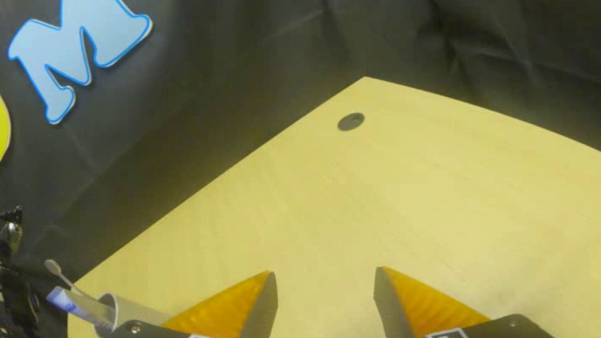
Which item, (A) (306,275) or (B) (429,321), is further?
(A) (306,275)

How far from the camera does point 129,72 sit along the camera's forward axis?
0.408 meters

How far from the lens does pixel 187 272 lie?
0.372m

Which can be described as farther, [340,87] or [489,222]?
[340,87]

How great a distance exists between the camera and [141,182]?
530 mm

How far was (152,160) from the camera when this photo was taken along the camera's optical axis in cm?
51.3

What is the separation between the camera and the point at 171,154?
0.522 metres

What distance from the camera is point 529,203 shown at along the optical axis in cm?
20.4

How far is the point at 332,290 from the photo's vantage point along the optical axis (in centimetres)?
25.4

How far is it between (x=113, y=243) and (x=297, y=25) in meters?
0.722

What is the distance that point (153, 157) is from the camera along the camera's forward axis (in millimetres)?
511

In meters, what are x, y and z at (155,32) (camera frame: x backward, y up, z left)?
(-0.383, 0.268, 0.253)

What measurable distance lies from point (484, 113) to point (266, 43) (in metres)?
0.392

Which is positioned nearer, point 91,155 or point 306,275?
point 306,275

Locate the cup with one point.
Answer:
[123,310]

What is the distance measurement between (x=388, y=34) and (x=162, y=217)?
26.52 inches

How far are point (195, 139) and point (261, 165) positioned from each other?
0.148 meters

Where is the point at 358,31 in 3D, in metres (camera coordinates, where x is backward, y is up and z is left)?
(-0.503, 0.322, -0.116)
